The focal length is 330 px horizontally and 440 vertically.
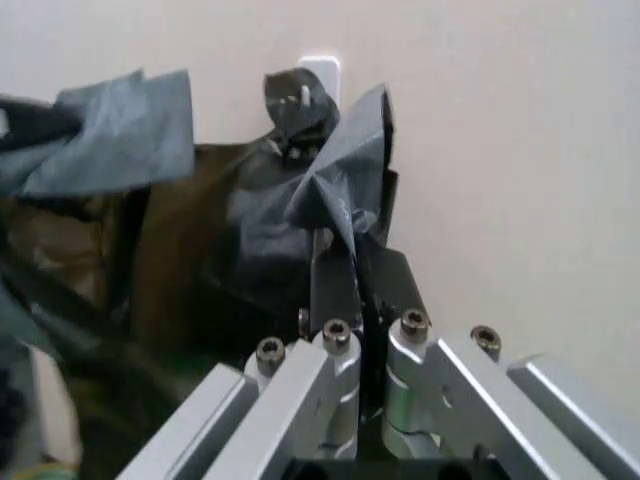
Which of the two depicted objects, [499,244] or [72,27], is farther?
[72,27]

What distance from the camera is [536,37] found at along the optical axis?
285mm

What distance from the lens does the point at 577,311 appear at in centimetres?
30.4

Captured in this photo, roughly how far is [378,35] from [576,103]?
0.185 m

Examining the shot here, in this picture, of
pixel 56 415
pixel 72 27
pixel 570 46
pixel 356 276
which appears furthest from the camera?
pixel 56 415

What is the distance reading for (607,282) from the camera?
292mm

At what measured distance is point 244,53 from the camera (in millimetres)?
398

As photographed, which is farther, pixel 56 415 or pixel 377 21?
pixel 56 415

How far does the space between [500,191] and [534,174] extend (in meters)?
0.030

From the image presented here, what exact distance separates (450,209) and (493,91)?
0.299 ft

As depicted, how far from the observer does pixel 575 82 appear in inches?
11.01

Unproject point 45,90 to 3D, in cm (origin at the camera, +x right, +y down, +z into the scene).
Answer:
(-45.5, -19.2, 54.3)

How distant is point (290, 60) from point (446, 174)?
7.84 inches

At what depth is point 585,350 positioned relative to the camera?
1.005 feet

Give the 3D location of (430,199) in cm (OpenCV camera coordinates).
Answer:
(11.9, -3.4, 34.0)

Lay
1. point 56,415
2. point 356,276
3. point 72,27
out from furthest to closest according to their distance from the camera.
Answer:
point 56,415 → point 72,27 → point 356,276

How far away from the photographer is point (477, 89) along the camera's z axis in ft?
1.013

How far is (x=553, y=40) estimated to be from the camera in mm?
281

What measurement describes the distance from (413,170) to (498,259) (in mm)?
107

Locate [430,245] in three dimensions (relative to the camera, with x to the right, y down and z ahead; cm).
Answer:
(12.1, 0.2, 34.6)

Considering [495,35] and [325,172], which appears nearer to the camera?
[325,172]

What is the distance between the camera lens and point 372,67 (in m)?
0.343

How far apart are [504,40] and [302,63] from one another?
0.202m
